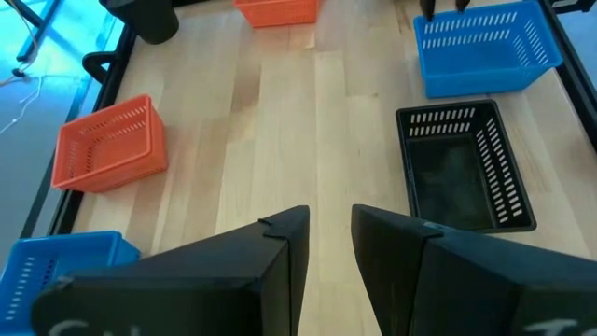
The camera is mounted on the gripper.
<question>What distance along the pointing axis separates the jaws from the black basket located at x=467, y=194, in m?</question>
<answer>Approximately 0.239 m.</answer>
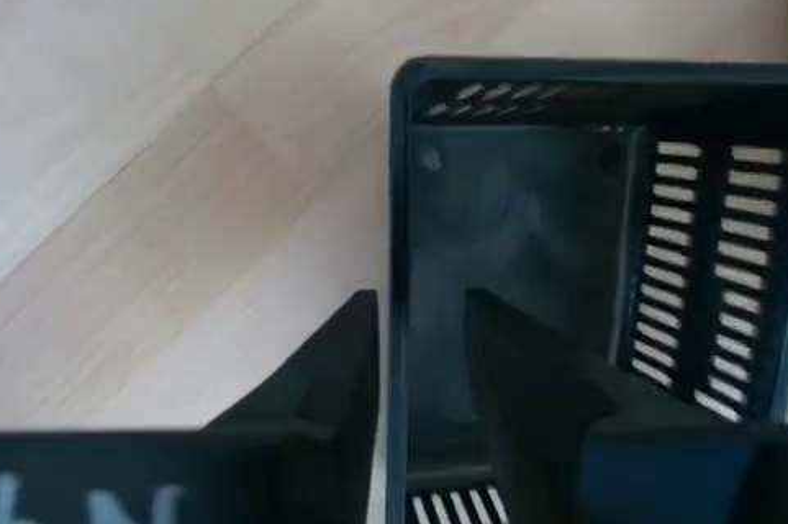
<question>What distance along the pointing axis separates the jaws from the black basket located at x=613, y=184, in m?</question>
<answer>Approximately 0.076 m.</answer>
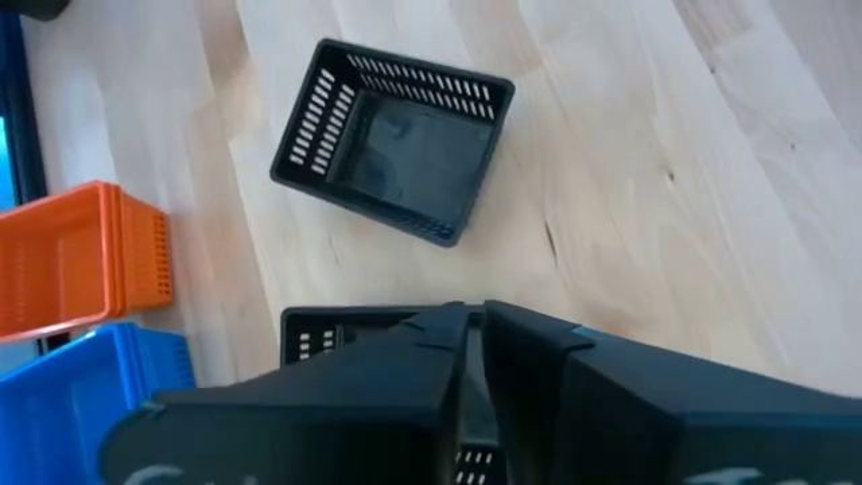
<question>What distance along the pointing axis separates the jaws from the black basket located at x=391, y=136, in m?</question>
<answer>Approximately 0.273 m.</answer>
